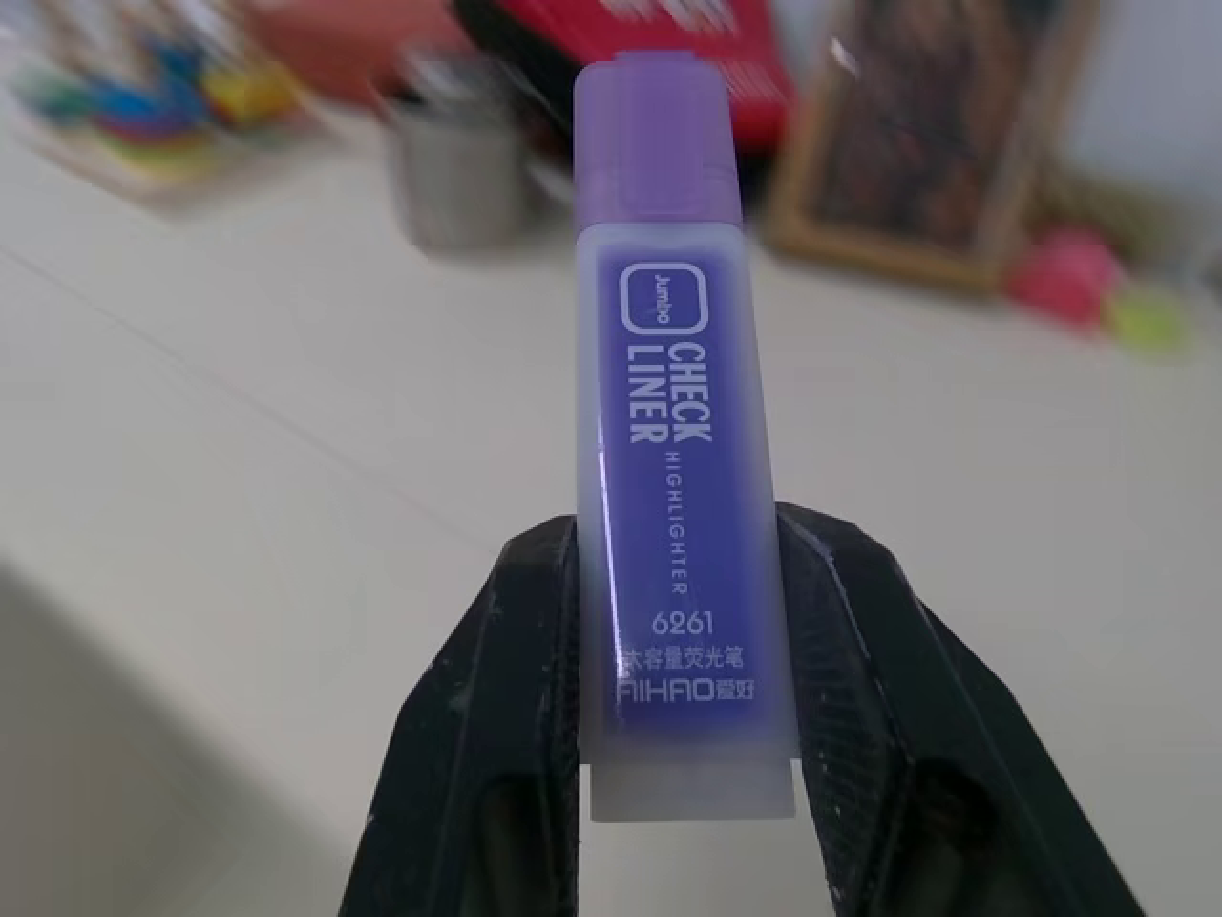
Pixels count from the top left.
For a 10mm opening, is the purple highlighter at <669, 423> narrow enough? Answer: nope
